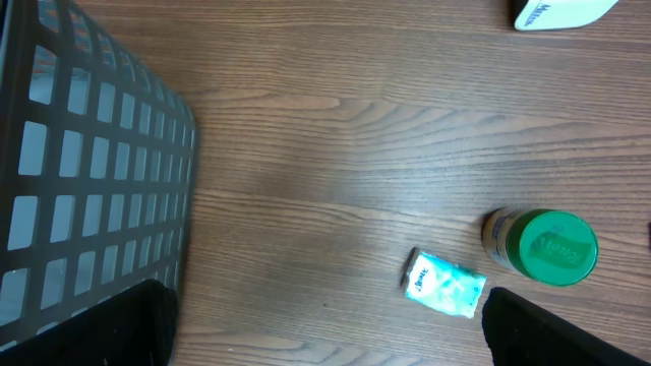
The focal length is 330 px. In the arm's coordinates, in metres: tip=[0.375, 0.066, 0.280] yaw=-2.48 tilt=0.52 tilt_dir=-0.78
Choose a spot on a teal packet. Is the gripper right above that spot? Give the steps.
Teal packet: at (441, 285)
Going straight down, the gripper lands at: (342, 227)
Offset right in the image ≈ 0.105 m
Offset up in the image ≈ -0.055 m
Image right, in the arm's axes = (cos(yaw), sin(yaw)) = (cos(-2.48), sin(-2.48)) = (-0.789, -0.614)
Image up, in the arm's axes = (-sin(yaw), cos(yaw)) = (0.614, -0.789)
Move = offset right · image right + offset up · image up = 0.105 · (-0.789, -0.614) + (-0.055) · (0.614, -0.789) = (-0.117, -0.021) m
Goal = tip + move = (0.375, 0.066) + (-0.117, -0.021) = (0.258, 0.045) m
Length of the move = √((-0.117)² + (-0.021)²) = 0.119 m
Lined up (within 0.02 m)? 0.119 ≥ 0.02, so no
